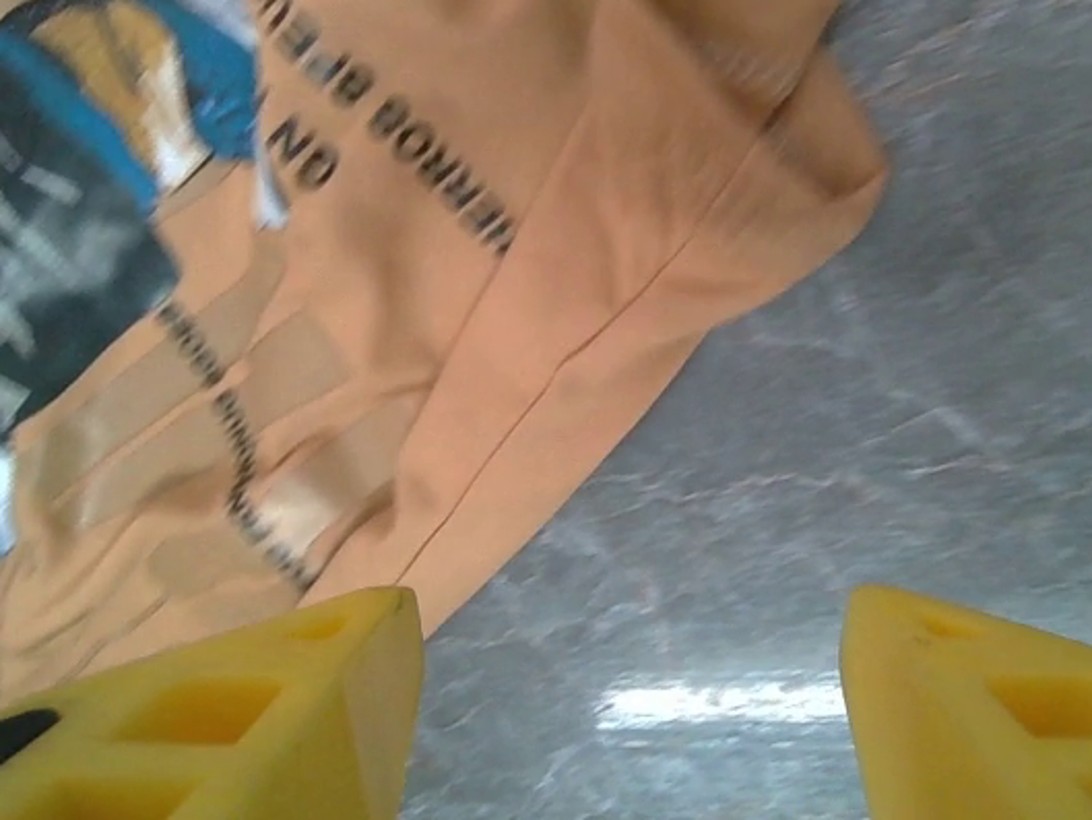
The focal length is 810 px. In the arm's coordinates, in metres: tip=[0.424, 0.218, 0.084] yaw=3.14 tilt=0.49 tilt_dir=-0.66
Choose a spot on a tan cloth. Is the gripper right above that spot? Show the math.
Tan cloth: at (566, 131)
Where the gripper would land: (761, 457)
Offset right in the picture ≈ -0.036 m
Offset up in the picture ≈ 0.060 m
Picture right, in the arm's axes = (cos(yaw), sin(yaw)) = (cos(3.14), sin(3.14)) = (-1.000, 0.002)
Picture up, in the arm's axes = (-sin(yaw), cos(yaw)) = (-0.002, -1.000)
Move = offset right × picture right + offset up × picture up = -0.036 × (-1.000, 0.002) + 0.060 × (-0.002, -1.000) = (0.036, -0.060) m
New position = tip + move = (0.424, 0.218) + (0.036, -0.060) = (0.460, 0.158) m
Distance to move = √(0.036² + (-0.060)²) = 0.070 m
Lined up (within 0.02 m)? 0.070 ≥ 0.02, so no
